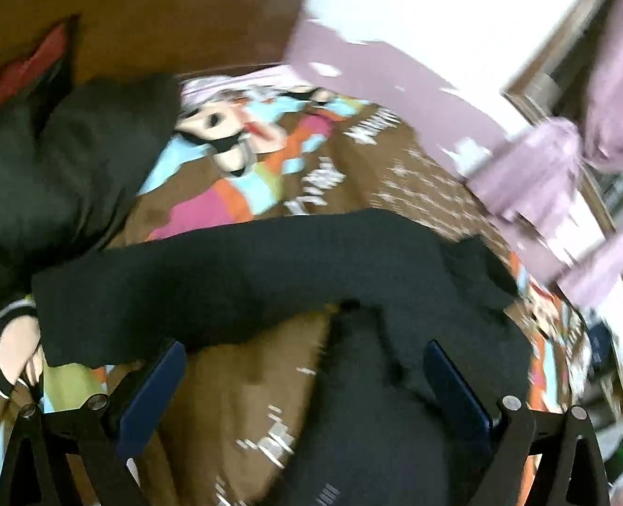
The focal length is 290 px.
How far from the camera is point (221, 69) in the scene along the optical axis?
2.788 feet

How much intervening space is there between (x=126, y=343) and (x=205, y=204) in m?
0.293

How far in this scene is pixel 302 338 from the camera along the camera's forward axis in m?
0.348

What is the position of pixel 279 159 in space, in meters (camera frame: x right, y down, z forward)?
(-0.074, -0.221, 0.654)

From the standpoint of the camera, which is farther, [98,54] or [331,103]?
[331,103]

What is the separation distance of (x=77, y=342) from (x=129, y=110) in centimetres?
35.7

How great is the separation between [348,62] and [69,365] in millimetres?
1446

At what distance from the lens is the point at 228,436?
0.243 meters

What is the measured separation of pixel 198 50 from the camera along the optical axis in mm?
681

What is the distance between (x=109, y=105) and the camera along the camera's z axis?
0.319 meters

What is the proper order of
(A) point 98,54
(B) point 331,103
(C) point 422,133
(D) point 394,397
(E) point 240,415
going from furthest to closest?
(C) point 422,133 → (B) point 331,103 → (A) point 98,54 → (D) point 394,397 → (E) point 240,415

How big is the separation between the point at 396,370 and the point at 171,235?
0.392 meters

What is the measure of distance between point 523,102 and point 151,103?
1405 millimetres

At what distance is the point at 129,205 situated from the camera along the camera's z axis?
361mm

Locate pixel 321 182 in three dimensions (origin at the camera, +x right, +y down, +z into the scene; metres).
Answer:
(0.023, -0.161, 0.650)

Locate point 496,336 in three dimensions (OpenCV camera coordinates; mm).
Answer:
(455, 200, 581)

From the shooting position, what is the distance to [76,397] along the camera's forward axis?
18.2cm

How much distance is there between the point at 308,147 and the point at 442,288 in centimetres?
48.9

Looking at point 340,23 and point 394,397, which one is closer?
point 394,397

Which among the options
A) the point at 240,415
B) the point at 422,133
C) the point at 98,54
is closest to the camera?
the point at 240,415

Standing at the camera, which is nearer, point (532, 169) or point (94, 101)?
point (94, 101)

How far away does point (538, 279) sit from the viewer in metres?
1.279

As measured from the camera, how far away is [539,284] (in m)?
1.126
